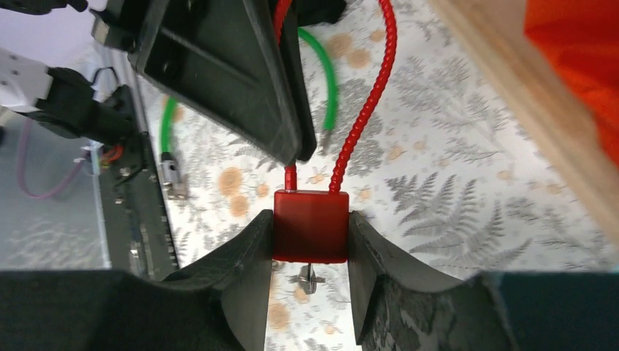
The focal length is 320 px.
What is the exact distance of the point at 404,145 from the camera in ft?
1.17

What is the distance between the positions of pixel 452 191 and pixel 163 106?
1.558ft

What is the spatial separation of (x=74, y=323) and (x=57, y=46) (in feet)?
2.94

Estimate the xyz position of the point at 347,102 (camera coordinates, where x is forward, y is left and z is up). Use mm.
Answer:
(400, -44, 98)

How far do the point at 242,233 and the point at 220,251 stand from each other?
0.02m

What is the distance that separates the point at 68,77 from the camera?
44.7 cm

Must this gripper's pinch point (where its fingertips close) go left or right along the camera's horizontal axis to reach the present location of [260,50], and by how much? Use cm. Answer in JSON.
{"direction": "left", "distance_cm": 2.0}

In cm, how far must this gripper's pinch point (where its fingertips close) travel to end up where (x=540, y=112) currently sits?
23.8

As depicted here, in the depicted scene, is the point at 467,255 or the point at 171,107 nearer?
the point at 467,255

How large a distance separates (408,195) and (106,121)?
0.48 m

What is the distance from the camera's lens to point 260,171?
0.42 metres

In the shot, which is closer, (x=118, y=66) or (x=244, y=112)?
(x=244, y=112)

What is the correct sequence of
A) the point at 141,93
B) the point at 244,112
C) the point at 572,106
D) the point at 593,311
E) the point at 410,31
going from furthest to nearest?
1. the point at 141,93
2. the point at 410,31
3. the point at 572,106
4. the point at 244,112
5. the point at 593,311

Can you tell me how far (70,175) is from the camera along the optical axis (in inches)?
22.88

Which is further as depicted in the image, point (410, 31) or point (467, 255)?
point (410, 31)

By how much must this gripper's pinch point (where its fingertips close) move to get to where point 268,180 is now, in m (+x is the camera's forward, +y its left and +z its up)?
(0.264, 0.056, 0.017)

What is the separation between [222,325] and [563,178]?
1.096 feet

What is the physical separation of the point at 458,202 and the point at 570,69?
14.3 centimetres

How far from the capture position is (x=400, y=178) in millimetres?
347

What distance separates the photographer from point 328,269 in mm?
350

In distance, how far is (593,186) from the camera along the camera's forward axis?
0.24m

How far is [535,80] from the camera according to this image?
271 mm

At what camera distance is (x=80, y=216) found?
544 millimetres

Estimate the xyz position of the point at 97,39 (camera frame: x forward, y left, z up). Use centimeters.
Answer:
(13.1, 9.0, 5.9)

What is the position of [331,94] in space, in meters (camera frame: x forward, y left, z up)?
(0.402, -0.024, 0.107)

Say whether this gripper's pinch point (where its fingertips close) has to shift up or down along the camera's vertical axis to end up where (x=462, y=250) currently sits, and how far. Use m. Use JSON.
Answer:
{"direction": "down", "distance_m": 0.051}

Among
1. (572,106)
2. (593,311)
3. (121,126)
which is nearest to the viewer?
(593,311)
